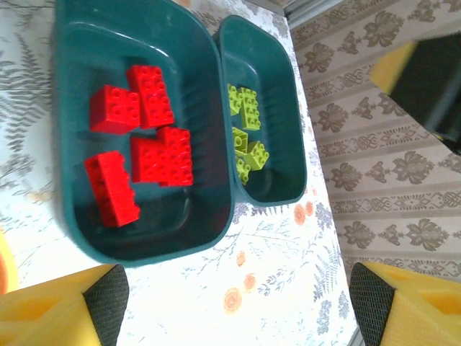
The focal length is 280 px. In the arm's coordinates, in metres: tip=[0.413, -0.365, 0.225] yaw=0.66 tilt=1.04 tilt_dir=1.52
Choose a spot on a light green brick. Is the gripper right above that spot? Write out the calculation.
Light green brick: pixel (243, 169)
Where the gripper would land: (53, 261)
Gap right in the picture ≈ 0.208 m
Gap up in the picture ≈ 0.115 m
Picture right, in the arm's axes = (cos(yaw), sin(yaw)) = (cos(0.66), sin(0.66)) = (0.790, 0.613)
Picture up, in the arm's axes = (-sin(yaw), cos(yaw)) = (-0.613, 0.790)
Move = gap right × picture right + gap up × picture up = 0.208 × (0.790, 0.613) + 0.115 × (-0.613, 0.790) = (0.094, 0.218) m
New position = tip + move = (0.413, -0.365) + (0.094, 0.218) = (0.507, -0.147) m
Distance to move = √(0.094² + 0.218²) = 0.237 m
Lined up (within 0.02 m)? 0.237 ≥ 0.02, so no
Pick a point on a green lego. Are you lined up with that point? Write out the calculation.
Green lego: pixel (240, 137)
Where the gripper would land: (53, 261)
Gap right in the picture ≈ 0.207 m
Gap up in the picture ≈ 0.162 m
Picture right, in the arm's axes = (cos(yaw), sin(yaw)) = (cos(0.66), sin(0.66)) = (0.790, 0.613)
Picture up, in the arm's axes = (-sin(yaw), cos(yaw)) = (-0.613, 0.790)
Move = gap right × picture right + gap up × picture up = 0.207 × (0.790, 0.613) + 0.162 × (-0.613, 0.790) = (0.064, 0.255) m
New position = tip + move = (0.413, -0.365) + (0.064, 0.255) = (0.477, -0.110) m
Distance to move = √(0.064² + 0.255²) = 0.263 m
Lined up (within 0.02 m)? 0.263 ≥ 0.02, so no
